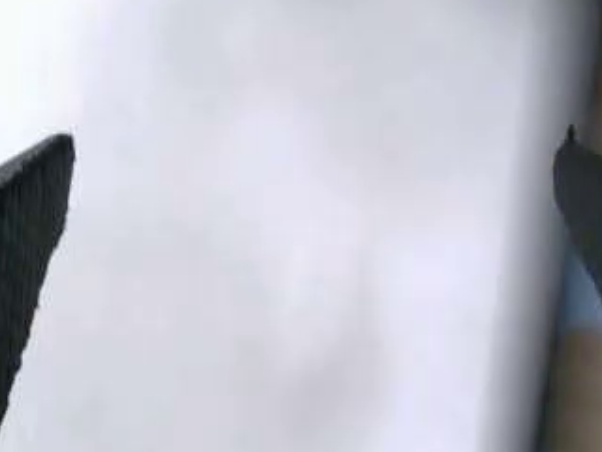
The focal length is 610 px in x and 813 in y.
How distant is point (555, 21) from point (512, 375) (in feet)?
0.502

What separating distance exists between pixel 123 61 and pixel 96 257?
0.051 metres

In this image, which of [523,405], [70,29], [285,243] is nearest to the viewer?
[70,29]

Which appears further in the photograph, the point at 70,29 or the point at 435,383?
the point at 435,383

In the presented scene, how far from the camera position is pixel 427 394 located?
12.07 inches

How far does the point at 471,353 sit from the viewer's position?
32.5 centimetres

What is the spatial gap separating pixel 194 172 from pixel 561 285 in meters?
0.246

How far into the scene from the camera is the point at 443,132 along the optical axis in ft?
1.004

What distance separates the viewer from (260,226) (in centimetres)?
24.3

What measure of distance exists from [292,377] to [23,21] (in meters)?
0.144

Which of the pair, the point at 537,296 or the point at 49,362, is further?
the point at 537,296

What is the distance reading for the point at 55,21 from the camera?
0.627 feet

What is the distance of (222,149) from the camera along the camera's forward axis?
0.231m

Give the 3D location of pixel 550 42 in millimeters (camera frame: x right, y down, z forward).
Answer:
(142, -79, 356)

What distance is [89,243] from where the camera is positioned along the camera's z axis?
0.202 metres

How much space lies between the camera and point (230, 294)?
0.775 feet

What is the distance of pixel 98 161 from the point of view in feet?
0.664

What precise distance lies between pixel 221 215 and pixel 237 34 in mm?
52

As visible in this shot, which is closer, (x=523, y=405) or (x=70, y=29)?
(x=70, y=29)

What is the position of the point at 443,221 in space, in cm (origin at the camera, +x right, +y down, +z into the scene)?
(7.0, -0.3, 30.9)

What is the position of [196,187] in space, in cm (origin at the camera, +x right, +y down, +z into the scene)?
(-3.8, -1.1, 22.5)

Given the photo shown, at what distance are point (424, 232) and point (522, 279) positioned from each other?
0.274 feet

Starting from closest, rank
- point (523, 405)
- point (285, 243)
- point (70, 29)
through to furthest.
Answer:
point (70, 29), point (285, 243), point (523, 405)
